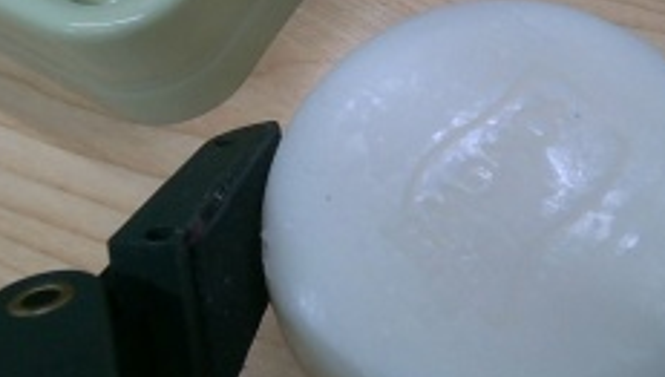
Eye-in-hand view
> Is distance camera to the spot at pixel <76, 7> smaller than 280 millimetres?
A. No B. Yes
B.
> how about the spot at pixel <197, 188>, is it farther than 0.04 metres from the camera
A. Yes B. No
A.
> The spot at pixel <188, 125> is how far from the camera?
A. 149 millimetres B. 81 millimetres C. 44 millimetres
A.
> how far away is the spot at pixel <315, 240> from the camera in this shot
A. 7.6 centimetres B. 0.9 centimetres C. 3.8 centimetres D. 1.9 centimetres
A.
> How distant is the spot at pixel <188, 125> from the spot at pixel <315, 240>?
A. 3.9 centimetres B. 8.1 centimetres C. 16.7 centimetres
B.
